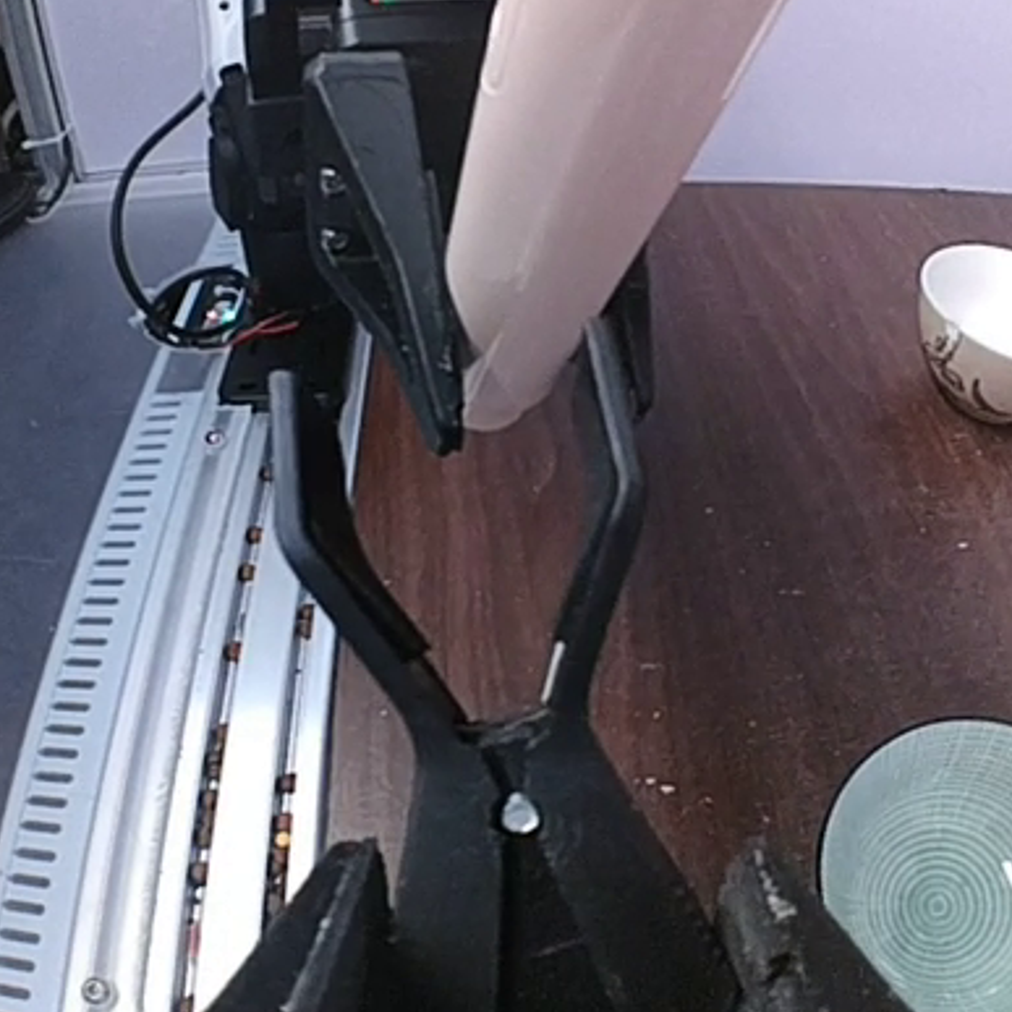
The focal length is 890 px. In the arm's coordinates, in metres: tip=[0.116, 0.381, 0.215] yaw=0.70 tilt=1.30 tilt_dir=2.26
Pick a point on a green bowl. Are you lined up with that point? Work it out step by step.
Green bowl: at (981, 877)
Where the gripper would land if lowered vertically: (553, 882)
Offset right in the picture ≈ 0.152 m
Offset up in the picture ≈ 0.053 m
Picture right, in the arm's axes = (cos(yaw), sin(yaw)) = (cos(0.70), sin(0.70)) = (0.765, 0.644)
Picture up, in the arm's axes = (-sin(yaw), cos(yaw)) = (-0.644, 0.765)
Move = offset right * picture right + offset up * picture up = 0.152 * (0.765, 0.644) + 0.053 * (-0.644, 0.765) = (0.082, 0.138) m
Goal = tip + move = (0.116, 0.381) + (0.082, 0.138) = (0.198, 0.519) m
Length of the move = sqrt(0.082^2 + 0.138^2) = 0.161 m
Lined up (within 0.02 m)? 0.161 >= 0.02, so no
